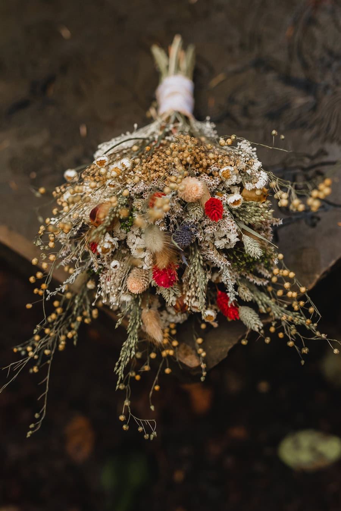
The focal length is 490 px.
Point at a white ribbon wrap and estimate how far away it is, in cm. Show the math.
Pixel: (175, 95)
Edge pixels: (174, 74), (176, 111)
Size in the image = √((176 − 174)² + (111 − 74)²) = 37 px
Actual size ≈ 4.8 cm
Depth = focal length × actual size ÷ size in the image = 490 × 4.8 ÷ 37 = 63.6 cm
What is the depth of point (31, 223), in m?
0.616
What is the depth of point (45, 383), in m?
0.772
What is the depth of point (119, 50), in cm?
70.8
